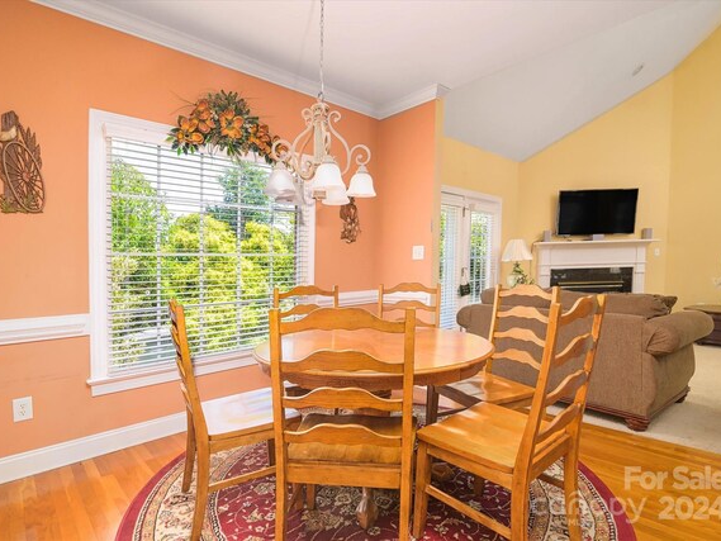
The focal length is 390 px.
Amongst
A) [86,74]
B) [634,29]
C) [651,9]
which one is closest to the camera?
[86,74]

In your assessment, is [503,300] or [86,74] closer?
[86,74]

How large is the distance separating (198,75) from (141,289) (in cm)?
152

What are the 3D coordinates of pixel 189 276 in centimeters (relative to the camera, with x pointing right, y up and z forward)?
(-119, -4, 263)

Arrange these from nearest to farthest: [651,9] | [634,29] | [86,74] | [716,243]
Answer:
[86,74] → [651,9] → [634,29] → [716,243]

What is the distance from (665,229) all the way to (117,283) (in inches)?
293

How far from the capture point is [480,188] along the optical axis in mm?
5659

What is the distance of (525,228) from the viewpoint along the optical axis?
649 cm

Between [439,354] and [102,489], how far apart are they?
184 centimetres

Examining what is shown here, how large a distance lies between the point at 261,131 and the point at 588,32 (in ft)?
7.85

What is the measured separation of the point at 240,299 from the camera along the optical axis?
9.50ft

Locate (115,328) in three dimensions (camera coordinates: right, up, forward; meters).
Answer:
(-1.52, -0.36, 2.35)

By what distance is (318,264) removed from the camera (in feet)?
11.2

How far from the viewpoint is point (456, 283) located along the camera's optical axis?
5.31 meters

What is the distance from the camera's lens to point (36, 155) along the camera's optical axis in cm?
203

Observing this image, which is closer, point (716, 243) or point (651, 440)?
point (651, 440)

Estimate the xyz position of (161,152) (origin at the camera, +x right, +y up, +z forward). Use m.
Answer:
(-1.31, 0.78, 2.50)

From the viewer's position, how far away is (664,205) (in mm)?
6229

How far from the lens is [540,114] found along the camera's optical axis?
546 centimetres

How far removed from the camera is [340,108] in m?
3.51

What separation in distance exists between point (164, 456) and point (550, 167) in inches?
262

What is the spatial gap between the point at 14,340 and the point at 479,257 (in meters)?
5.24

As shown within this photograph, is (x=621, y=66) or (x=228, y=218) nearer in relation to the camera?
(x=228, y=218)
